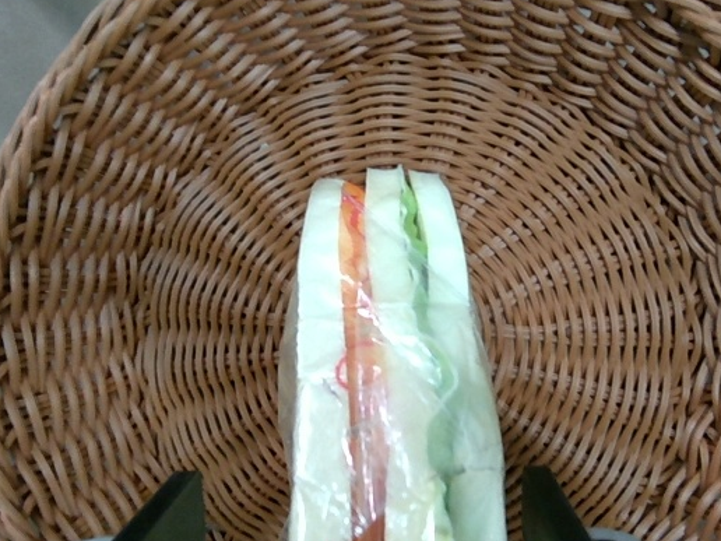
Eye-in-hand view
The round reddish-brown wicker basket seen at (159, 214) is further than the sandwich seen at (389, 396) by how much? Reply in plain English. From the camera, the round reddish-brown wicker basket seen at (159, 214) is more distant than the sandwich seen at (389, 396) by 9.9 cm.
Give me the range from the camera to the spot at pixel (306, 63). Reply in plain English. The spot at pixel (306, 63) sits 21.2 cm from the camera.
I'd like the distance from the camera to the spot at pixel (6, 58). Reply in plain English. The distance between the lens and the spot at pixel (6, 58) is 25.7 cm.
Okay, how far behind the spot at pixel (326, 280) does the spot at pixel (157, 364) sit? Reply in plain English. Along the viewing axis, the spot at pixel (157, 364) lies beyond the spot at pixel (326, 280) by 7.5 cm.
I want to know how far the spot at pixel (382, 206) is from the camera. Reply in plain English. The spot at pixel (382, 206) lies at roughly 16.7 cm from the camera.
